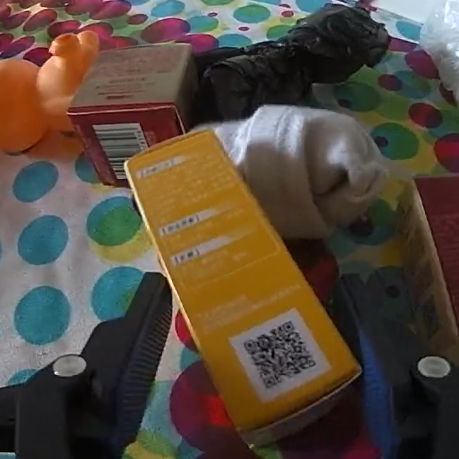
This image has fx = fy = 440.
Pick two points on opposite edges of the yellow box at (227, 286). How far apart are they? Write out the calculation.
Actual span ≈ 2.9 cm
Opposite edges: (183, 312), (287, 251)
Span in the image = √((287 − 183)² + (312 − 251)²) = 121 px
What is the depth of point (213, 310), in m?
0.10
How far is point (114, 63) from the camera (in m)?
0.17
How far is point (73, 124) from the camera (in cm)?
15.7
